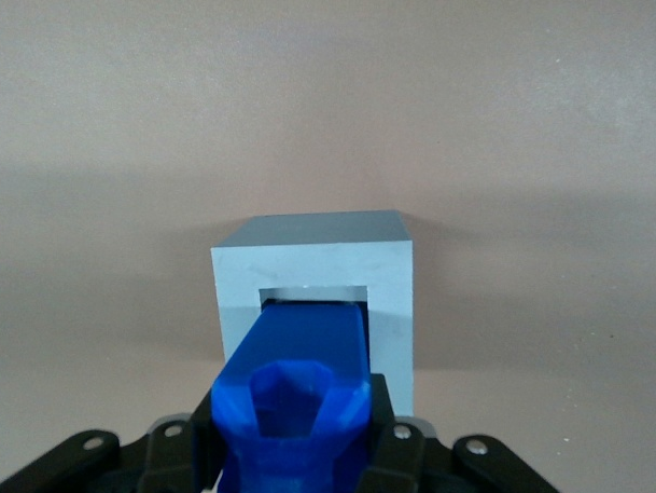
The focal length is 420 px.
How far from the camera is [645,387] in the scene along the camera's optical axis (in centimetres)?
27.6

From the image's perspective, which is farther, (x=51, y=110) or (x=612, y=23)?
(x=51, y=110)

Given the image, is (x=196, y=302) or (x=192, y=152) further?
(x=196, y=302)

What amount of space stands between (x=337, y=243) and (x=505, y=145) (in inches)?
5.10

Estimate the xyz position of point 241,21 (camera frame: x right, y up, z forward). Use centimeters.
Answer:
(-4.9, 12.9, 23.5)

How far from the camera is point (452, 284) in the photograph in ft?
0.873

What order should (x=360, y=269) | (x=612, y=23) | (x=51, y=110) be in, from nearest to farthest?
(x=360, y=269), (x=612, y=23), (x=51, y=110)

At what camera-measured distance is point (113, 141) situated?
0.842ft

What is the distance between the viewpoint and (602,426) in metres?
0.286

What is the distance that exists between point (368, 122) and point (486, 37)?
80 mm

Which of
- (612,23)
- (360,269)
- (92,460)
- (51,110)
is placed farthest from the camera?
(51,110)

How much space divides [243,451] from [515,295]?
0.211m

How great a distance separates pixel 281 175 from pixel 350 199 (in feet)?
0.147

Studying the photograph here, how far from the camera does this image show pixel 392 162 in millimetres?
249

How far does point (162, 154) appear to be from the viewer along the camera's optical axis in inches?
10.11

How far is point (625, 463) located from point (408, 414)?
206 millimetres

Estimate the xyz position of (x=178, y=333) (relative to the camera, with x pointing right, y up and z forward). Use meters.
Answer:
(-0.103, -0.060, 0.287)

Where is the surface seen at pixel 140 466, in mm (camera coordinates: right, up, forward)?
(-45, -52, 99)

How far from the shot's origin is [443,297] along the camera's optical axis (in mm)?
268

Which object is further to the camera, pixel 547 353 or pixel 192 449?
pixel 547 353

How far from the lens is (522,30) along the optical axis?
0.227 meters

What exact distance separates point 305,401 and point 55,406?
0.882 ft

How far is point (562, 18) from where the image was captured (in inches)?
8.82
